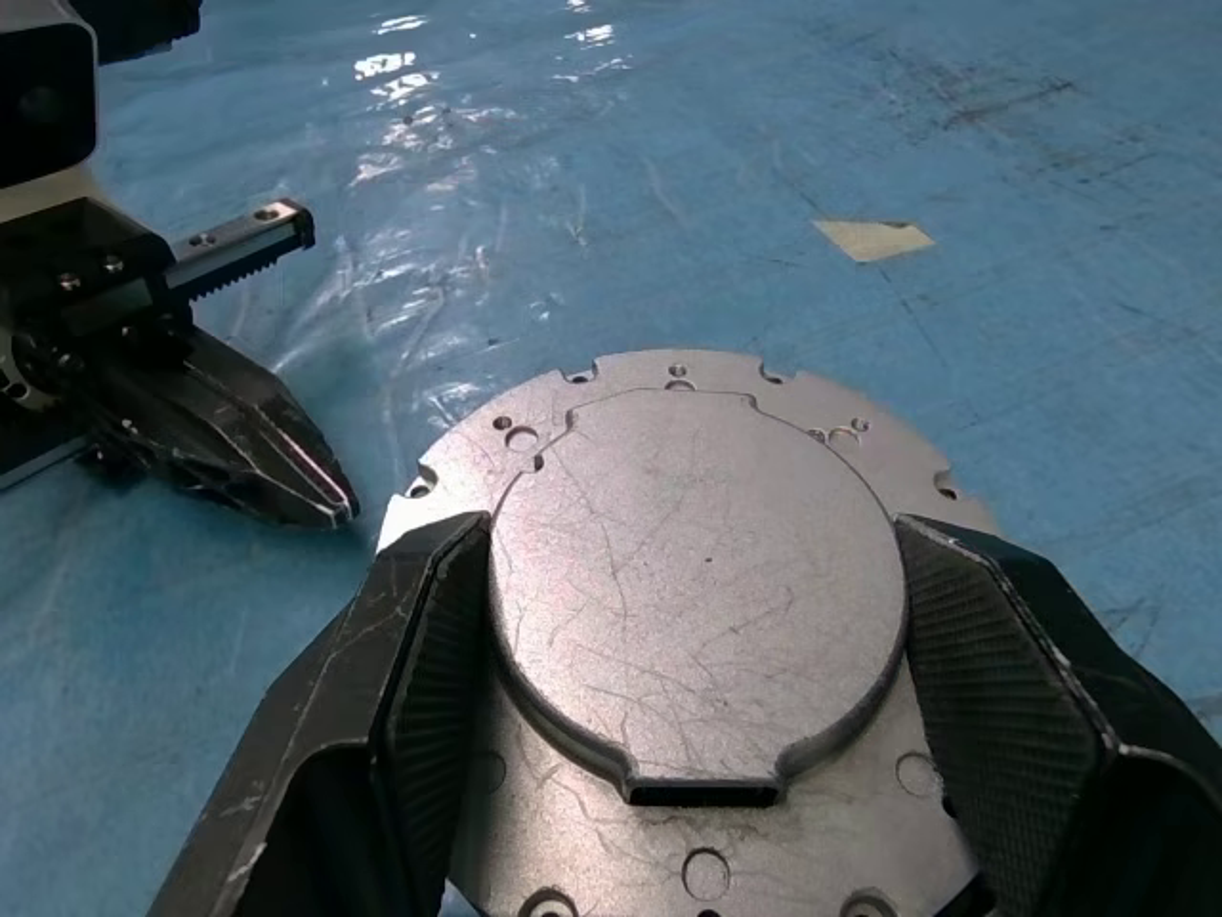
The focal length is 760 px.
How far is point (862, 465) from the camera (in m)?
0.111
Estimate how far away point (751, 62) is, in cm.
33.7
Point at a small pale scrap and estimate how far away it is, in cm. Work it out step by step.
Position in the image: (863, 239)
Edge pixels: (830, 240), (934, 243)
Apparent size = sqrt((934 - 830)^2 + (243 - 240)^2) = 104 px
Physical size: about 3.0 cm
Depth = focal length * physical size / apparent size = 760 * 3.0 / 104 = 21.9 cm
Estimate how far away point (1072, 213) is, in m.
0.226
